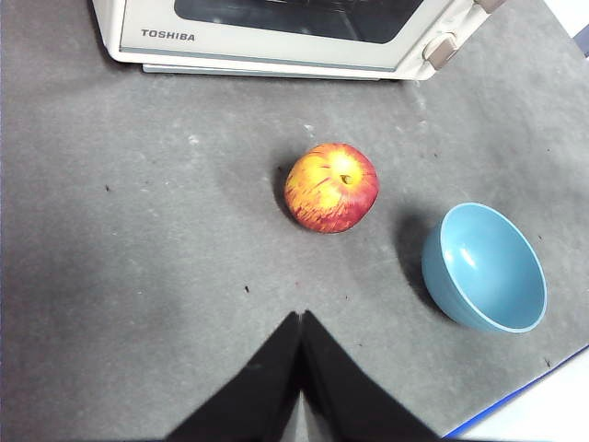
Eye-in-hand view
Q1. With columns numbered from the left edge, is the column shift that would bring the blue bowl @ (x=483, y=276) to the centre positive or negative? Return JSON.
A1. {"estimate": "negative"}

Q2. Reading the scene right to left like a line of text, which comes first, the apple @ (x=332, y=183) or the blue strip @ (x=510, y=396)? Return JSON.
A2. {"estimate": "the blue strip"}

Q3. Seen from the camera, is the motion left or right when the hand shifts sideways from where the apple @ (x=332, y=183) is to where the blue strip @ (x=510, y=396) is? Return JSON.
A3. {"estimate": "right"}

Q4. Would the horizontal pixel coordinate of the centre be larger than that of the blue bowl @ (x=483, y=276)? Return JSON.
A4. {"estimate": "no"}

